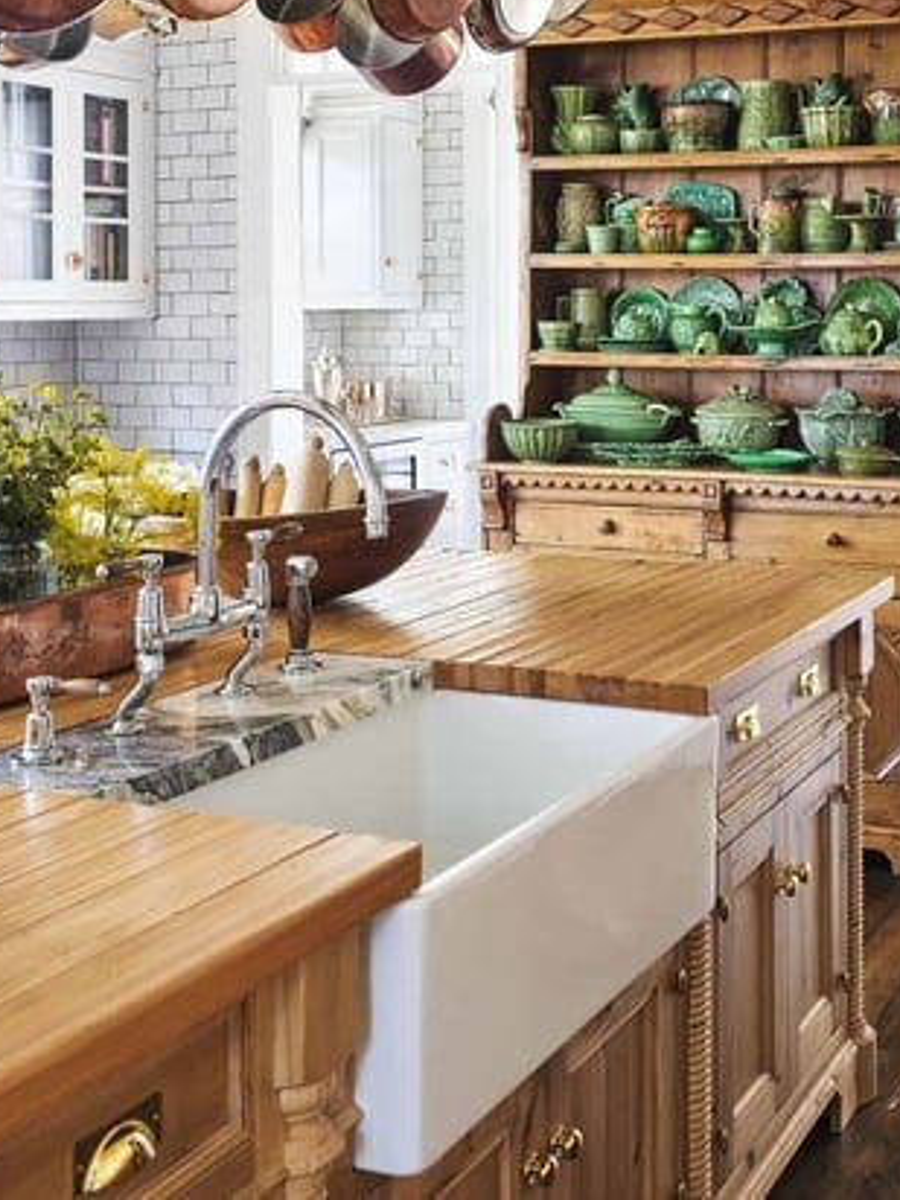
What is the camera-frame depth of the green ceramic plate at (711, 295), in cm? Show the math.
Opposite edges: (670, 295), (743, 306)
Physical size parallel to the image plane ≈ 22.6 cm
Size in pixels = √((743 − 670)² + (306 − 295)²) = 74 px
Focal length ≈ 1840 px
Depth = focal length × physical size ÷ size in pixels = 1840 × 22.6 ÷ 74 = 561.9 cm
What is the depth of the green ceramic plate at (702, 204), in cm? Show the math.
Opposite edges: (663, 198), (740, 203)
Physical size parallel to the image plane ≈ 23.2 cm
Size in pixels = √((740 − 663)² + (203 − 198)²) = 77 px
Depth = focal length × physical size ÷ size in pixels = 1840 × 23.2 ÷ 77 = 554.4 cm
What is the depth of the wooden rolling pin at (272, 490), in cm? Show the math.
Opposite edges: (277, 463), (269, 516)
Physical size parallel to the image plane ≈ 8.9 cm
Size in pixels = √((277 − 269)² + (516 − 463)²) = 54 px
Depth = focal length × physical size ÷ size in pixels = 1840 × 8.9 ÷ 54 = 303.3 cm
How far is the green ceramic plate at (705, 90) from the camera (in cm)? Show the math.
Opposite edges: (671, 93), (740, 101)
Physical size parallel to the image plane ≈ 20.9 cm
Size in pixels = √((740 − 671)² + (101 − 93)²) = 69 px
Depth = focal length × physical size ÷ size in pixels = 1840 × 20.9 ÷ 69 = 557.3 cm
